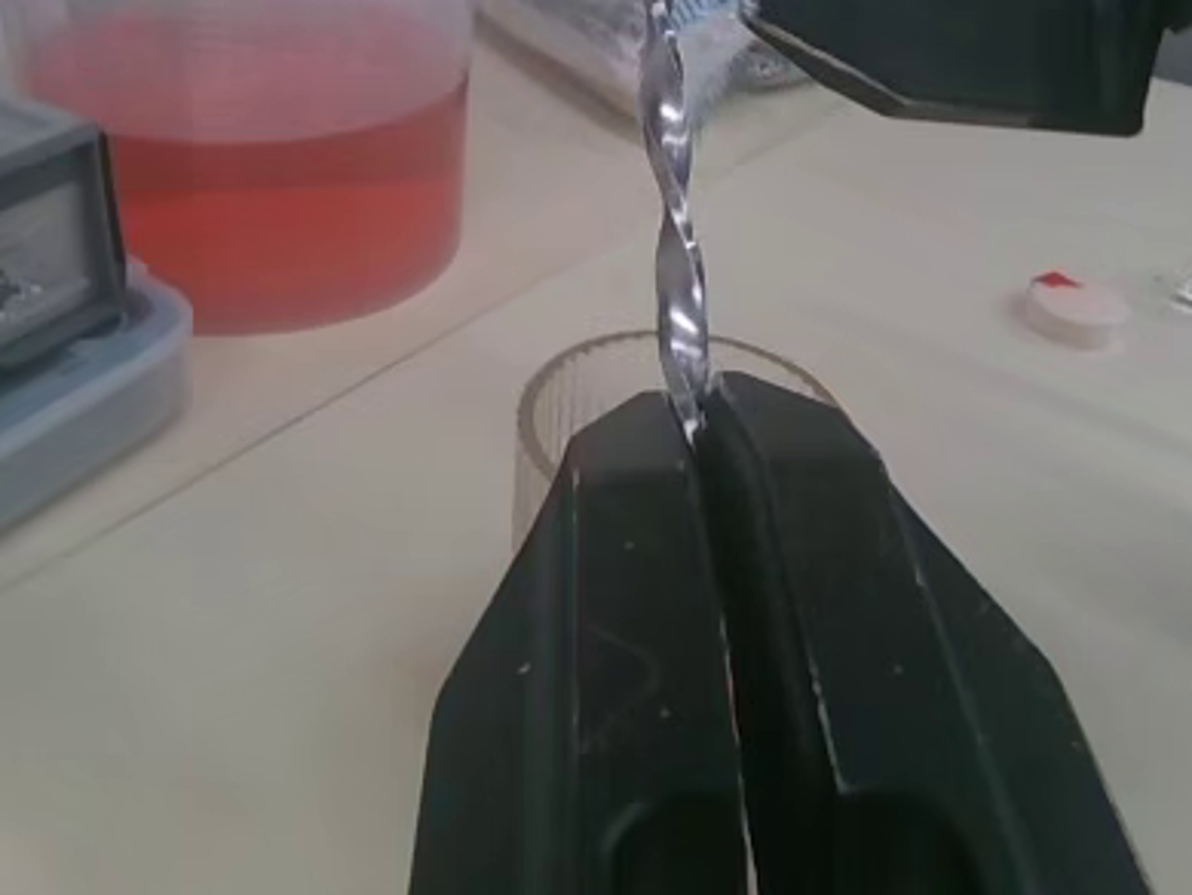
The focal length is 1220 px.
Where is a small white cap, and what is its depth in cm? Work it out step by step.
Position in the image: (1080, 314)
Edges: (1028, 297), (1121, 328)
Apparent size = sqrt((1121 - 1028)^2 + (328 - 297)^2) = 98 px
Actual size: about 3.5 cm
Distance from the camera = focal length * actual size / apparent size = 1220 * 3.5 / 98 = 43.6 cm
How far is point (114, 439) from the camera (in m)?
0.35
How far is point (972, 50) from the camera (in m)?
0.19
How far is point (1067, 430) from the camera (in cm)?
40.5
